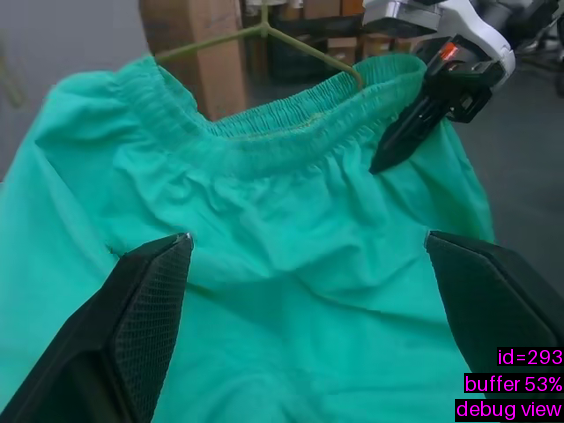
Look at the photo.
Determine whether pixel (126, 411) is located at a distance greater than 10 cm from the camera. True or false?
False

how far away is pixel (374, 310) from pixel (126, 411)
20.2 cm

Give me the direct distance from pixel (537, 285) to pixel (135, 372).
8.1 cm

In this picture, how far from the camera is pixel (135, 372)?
6.7 cm

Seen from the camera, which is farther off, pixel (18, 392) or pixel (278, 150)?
Pixel (278, 150)

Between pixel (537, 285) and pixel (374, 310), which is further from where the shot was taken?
Pixel (374, 310)

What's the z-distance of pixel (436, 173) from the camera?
26.9 cm

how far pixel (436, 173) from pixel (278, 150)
12.5 cm

